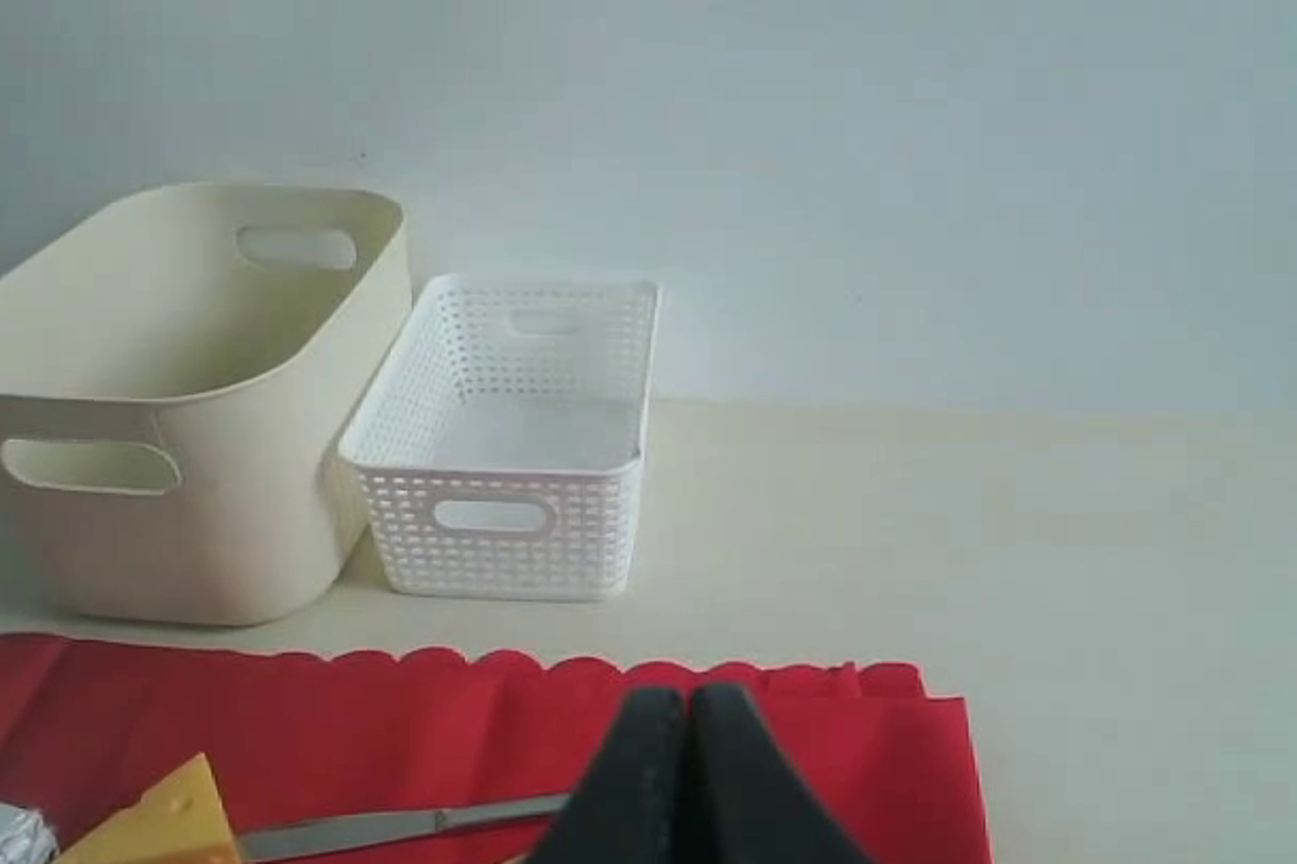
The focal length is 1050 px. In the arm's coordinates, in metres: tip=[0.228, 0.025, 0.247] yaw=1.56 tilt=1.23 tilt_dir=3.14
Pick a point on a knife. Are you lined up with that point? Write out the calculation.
Knife: pixel (399, 828)
Going straight down, the gripper lands: below the picture
Gap right in the picture ≈ -0.109 m
Gap up in the picture ≈ 0.171 m
Picture right, in the arm's axes = (cos(yaw), sin(yaw)) = (cos(1.56), sin(1.56)) = (0.011, 1.000)
Picture up, in the arm's axes = (-sin(yaw), cos(yaw)) = (-1.000, 0.011)
Move = gap right · picture right + gap up · picture up = -0.109 · (0.011, 1.000) + 0.171 · (-1.000, 0.011) = (-0.172, -0.107) m
New position = tip + move = (0.228, 0.025) + (-0.172, -0.107) = (0.056, -0.082) m
Distance to move = √((-0.172)² + (-0.107)²) = 0.203 m
Lined up (within 0.02 m)? 0.203 ≥ 0.02, so no
